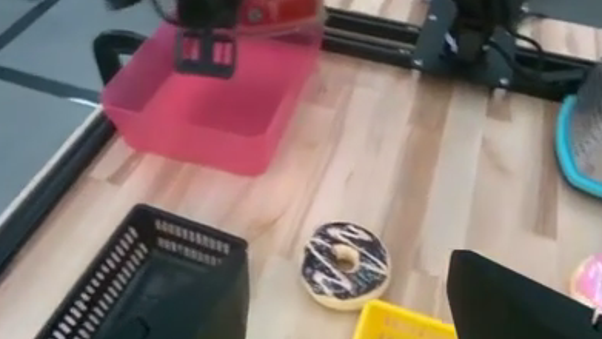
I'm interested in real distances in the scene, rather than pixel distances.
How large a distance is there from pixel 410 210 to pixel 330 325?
0.501 feet

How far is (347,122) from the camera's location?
59.8 centimetres

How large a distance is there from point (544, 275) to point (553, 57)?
0.327m

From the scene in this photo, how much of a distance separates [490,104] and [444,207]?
184 mm

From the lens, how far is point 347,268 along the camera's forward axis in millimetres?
447

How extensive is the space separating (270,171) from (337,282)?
16.7cm

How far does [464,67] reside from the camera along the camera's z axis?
0.632 m

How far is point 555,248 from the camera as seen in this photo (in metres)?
0.484

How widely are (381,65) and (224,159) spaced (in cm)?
26.8

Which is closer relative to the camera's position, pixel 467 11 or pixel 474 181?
pixel 474 181

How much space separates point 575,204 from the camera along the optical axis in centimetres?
52.1

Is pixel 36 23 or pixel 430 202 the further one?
pixel 36 23

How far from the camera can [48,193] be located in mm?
506

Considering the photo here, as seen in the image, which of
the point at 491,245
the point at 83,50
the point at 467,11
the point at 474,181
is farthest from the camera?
the point at 83,50

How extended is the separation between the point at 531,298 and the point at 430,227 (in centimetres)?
43.2

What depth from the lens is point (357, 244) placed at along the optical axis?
45.2cm

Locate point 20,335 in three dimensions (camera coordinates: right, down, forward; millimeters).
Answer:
(-240, 142, 423)

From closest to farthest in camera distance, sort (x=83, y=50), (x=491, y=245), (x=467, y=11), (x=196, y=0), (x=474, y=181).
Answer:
(x=196, y=0)
(x=491, y=245)
(x=474, y=181)
(x=467, y=11)
(x=83, y=50)

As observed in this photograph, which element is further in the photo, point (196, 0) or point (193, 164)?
point (193, 164)

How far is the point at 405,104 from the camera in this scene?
62.2 centimetres

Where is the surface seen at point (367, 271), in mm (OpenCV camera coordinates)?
(58, 90, 434)

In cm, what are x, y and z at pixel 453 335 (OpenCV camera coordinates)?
(11.6, 12.6, 37.1)

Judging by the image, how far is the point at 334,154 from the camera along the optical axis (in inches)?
22.19
